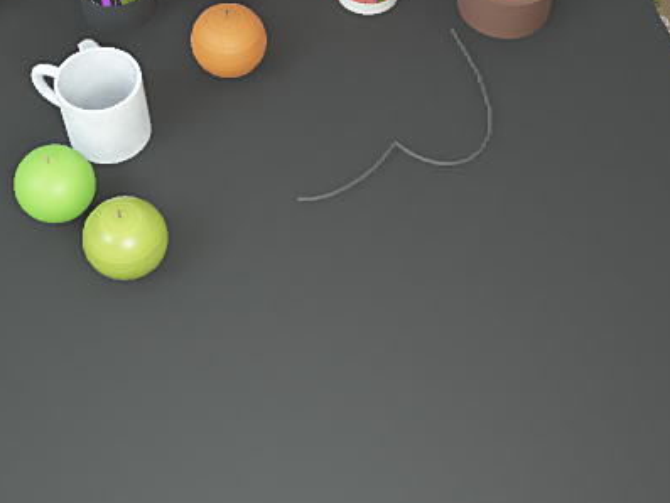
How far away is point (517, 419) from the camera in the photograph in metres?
0.901

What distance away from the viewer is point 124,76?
1.026 metres

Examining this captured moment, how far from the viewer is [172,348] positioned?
0.929 meters

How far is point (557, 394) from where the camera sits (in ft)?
2.996

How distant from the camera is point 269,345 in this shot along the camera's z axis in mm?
932
